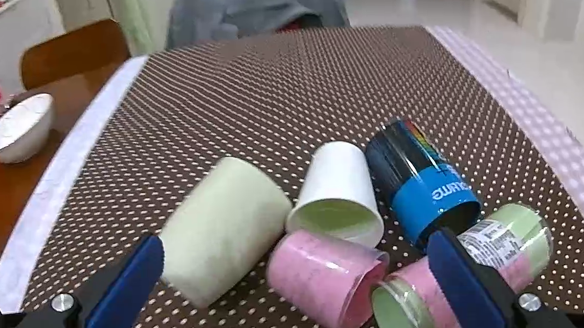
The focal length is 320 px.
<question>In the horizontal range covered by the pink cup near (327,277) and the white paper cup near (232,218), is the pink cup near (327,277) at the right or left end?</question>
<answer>Right.</answer>
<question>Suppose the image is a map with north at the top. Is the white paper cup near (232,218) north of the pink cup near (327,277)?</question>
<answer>Yes.</answer>
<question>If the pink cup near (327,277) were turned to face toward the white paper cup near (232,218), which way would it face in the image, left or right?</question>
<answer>Left.</answer>
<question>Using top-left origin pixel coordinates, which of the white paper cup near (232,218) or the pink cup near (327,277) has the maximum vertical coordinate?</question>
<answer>The pink cup.</answer>
